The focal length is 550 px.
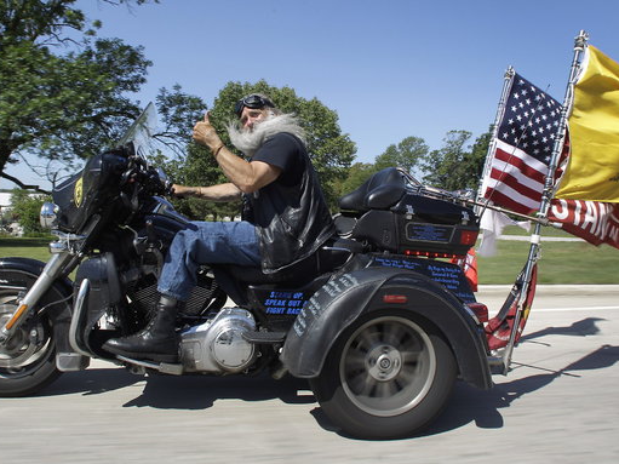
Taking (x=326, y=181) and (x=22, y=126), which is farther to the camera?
(x=326, y=181)

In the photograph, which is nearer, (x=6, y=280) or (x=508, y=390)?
(x=6, y=280)

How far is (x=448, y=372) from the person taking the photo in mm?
3099

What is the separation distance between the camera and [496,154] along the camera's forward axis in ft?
14.4

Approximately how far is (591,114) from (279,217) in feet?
7.27

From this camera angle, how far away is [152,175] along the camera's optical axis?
341cm

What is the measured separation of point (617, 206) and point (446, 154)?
75.3 m

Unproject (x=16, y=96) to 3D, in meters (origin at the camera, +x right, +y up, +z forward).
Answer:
(-8.10, 3.75, 14.98)

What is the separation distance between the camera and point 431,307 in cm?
304

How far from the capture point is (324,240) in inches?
130

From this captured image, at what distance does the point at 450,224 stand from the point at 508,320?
1.01 meters

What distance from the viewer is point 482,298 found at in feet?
23.8

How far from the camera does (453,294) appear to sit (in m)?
3.26

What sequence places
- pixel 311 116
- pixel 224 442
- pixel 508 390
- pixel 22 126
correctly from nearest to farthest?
1. pixel 224 442
2. pixel 508 390
3. pixel 22 126
4. pixel 311 116

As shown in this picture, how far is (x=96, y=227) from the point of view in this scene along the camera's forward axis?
3.23 m

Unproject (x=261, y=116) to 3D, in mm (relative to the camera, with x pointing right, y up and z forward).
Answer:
(-299, 707, 3392)

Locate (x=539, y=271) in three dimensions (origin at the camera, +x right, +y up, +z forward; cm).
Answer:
(409, -71, 1007)

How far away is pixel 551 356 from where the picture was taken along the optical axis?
16.0 feet

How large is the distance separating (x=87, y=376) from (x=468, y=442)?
8.37 feet

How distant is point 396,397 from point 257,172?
1.48m

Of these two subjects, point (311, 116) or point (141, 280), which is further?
point (311, 116)

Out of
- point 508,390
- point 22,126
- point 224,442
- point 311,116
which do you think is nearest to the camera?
point 224,442

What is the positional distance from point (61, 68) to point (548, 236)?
22.4 m
